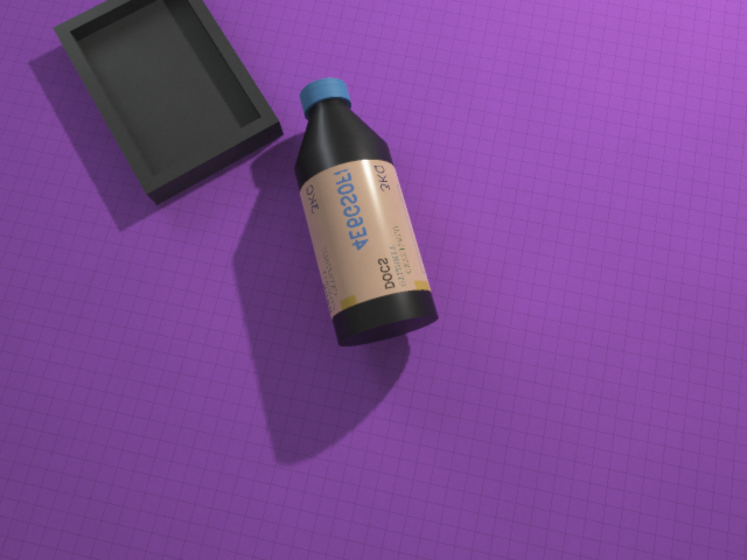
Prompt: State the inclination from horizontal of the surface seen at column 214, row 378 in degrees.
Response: 0 degrees.

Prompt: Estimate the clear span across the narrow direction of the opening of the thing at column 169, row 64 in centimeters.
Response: 7.8 centimetres.

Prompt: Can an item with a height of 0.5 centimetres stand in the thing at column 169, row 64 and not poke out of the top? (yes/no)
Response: Yes.

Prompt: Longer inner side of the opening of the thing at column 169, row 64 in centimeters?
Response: 12.1 centimetres.

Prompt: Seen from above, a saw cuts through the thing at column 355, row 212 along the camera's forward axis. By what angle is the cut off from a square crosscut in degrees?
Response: 75 degrees.

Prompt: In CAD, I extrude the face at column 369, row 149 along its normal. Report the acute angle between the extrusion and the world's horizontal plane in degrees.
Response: 58 degrees.

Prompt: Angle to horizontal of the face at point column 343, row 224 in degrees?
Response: 19 degrees.

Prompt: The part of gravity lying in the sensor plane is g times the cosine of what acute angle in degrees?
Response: 77 degrees.

